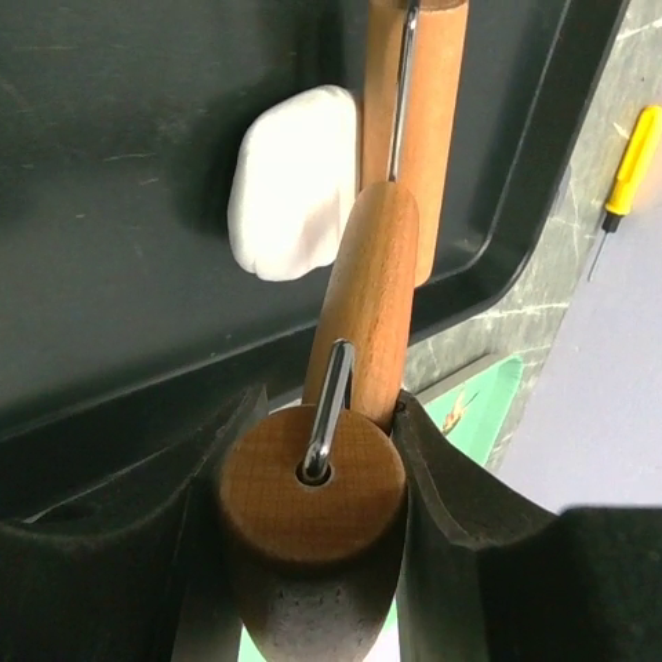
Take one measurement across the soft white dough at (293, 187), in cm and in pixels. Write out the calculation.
Actual size ≈ 6.4 cm
Edge pixels: (275, 280), (314, 89)
Size in pixels = √((314 − 275)² + (280 − 89)²) = 195 px
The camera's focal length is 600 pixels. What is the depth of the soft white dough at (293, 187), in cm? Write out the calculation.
Depth = focal length × actual size / size in pixels = 600 × 6.4 / 195 = 19.7 cm
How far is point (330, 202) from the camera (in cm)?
20.3
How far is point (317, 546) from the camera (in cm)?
8.4
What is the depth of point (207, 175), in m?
0.190
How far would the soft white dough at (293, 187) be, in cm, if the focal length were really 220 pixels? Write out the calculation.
Depth = focal length × actual size / size in pixels = 220 × 6.4 / 195 = 7.2 cm
